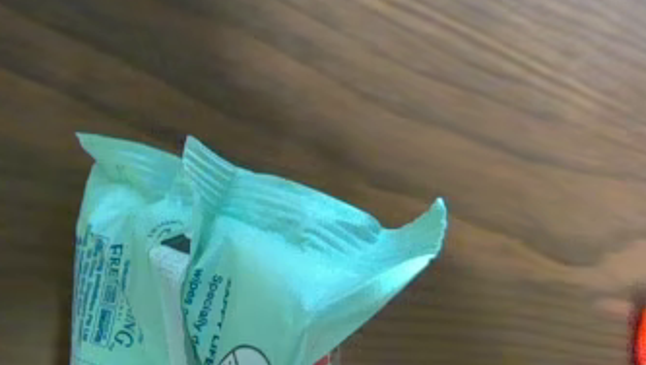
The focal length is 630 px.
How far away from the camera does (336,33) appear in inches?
7.88

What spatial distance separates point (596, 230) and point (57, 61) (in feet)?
0.72

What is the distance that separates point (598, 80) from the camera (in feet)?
0.93

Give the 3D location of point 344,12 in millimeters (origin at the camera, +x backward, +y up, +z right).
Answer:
(-203, 53, 6)

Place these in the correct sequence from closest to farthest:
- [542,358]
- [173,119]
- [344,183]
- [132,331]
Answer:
[132,331], [173,119], [344,183], [542,358]

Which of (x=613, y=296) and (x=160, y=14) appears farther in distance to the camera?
(x=613, y=296)

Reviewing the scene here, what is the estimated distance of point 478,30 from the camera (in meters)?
0.24

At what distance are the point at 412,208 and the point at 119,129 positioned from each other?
10.0cm

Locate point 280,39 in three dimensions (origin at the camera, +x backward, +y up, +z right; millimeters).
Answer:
(-187, 42, -13)

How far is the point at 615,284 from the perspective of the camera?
0.27m

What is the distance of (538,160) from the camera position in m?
0.25

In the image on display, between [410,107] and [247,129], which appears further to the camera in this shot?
[410,107]

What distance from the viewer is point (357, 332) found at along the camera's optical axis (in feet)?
0.62

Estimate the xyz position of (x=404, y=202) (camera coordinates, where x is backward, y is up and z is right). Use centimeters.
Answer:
(-20.8, -0.7, 2.6)

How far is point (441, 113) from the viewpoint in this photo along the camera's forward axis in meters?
0.22

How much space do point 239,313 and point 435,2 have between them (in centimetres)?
16.8

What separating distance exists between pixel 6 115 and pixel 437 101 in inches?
5.51

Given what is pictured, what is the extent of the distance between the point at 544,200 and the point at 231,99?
0.448 feet

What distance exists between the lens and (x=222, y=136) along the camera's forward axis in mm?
171

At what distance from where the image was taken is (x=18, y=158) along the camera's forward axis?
13.8 centimetres

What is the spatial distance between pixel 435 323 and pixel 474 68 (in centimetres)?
9.2

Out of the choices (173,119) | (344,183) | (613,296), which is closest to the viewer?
(173,119)

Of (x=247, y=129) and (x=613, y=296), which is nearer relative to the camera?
(x=247, y=129)
